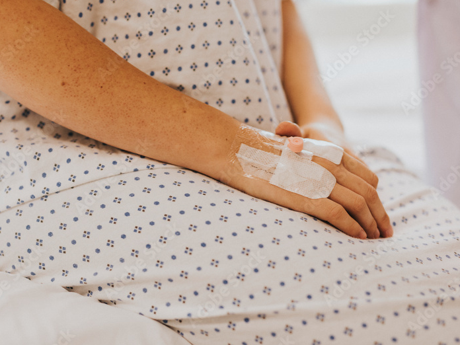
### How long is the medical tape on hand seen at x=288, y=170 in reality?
3.9 in.

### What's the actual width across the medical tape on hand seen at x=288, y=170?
1.4 in.

